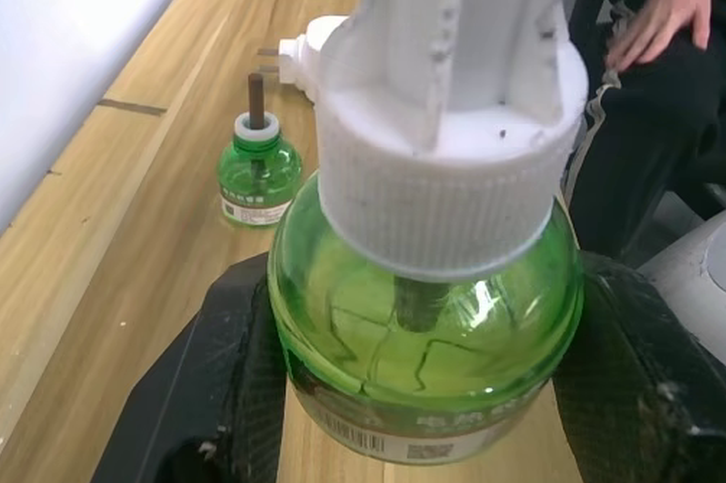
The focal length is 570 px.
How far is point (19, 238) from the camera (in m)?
0.270
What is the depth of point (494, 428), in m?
0.074
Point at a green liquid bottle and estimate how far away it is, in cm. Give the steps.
Position in the image: (451, 382)
Edge pixels: (275, 311), (567, 344)
Apparent size = √((567 - 275)² + (344 - 311)²) = 294 px
True size ≈ 3.7 cm
Distance from the camera = focal length · true size / apparent size = 570 · 3.7 / 294 = 7.2 cm
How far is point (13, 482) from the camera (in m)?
0.187
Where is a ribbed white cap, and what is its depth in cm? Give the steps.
Position in the image: (448, 152)
Edge pixels: (322, 75), (585, 75)
Apparent size = 585 - 322 = 263 px
True size ≈ 2.7 cm
Distance from the camera = focal length · true size / apparent size = 570 · 2.7 / 263 = 5.9 cm
